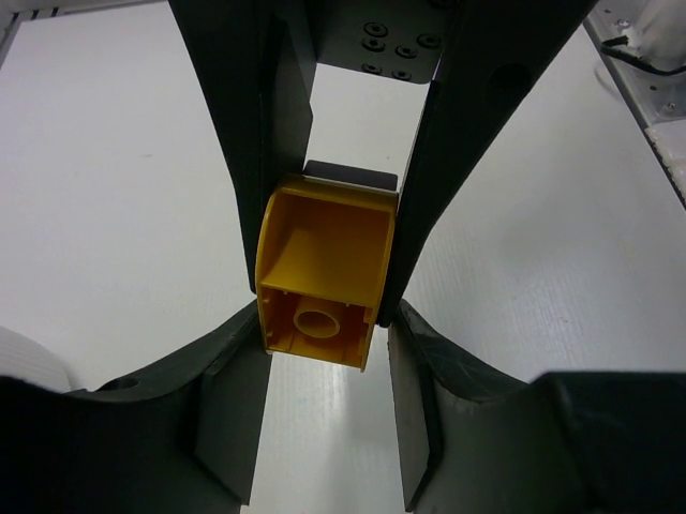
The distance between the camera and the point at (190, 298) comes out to 34.9 cm.
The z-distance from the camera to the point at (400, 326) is 11.7 cm.
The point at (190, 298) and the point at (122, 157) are 18.9 cm apart.
